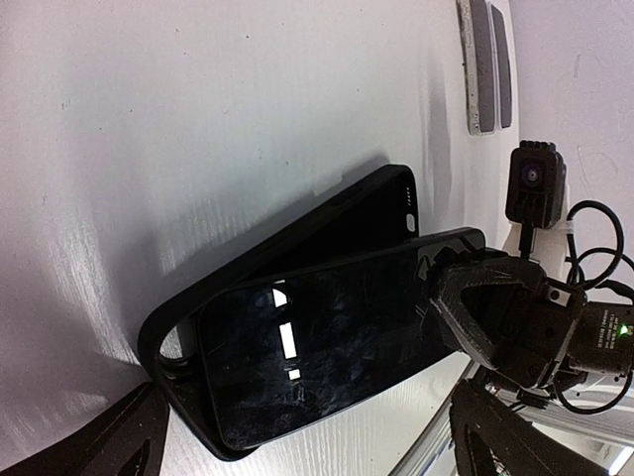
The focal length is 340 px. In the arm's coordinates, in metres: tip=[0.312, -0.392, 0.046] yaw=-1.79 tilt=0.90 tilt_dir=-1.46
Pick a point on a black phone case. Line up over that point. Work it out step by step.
Black phone case: pixel (342, 227)
Going straight down, the gripper lands at: (258, 380)
Offset right in the picture ~ 0.047 m
Offset up in the picture ~ 0.046 m
Picture right, in the arm's axes = (cos(yaw), sin(yaw)) = (cos(-1.79), sin(-1.79)) = (-0.217, -0.976)
Picture up, in the arm's axes = (-sin(yaw), cos(yaw)) = (0.976, -0.217)
Move = offset right * picture right + offset up * picture up = 0.047 * (-0.217, -0.976) + 0.046 * (0.976, -0.217) = (0.035, -0.056) m
Target = tip + move = (0.312, -0.392) + (0.035, -0.056) = (0.347, -0.448) m
Length of the move = sqrt(0.035**2 + (-0.056)**2) = 0.066 m
Lined up before moving (within 0.02 m)? 0.066 >= 0.02, so no
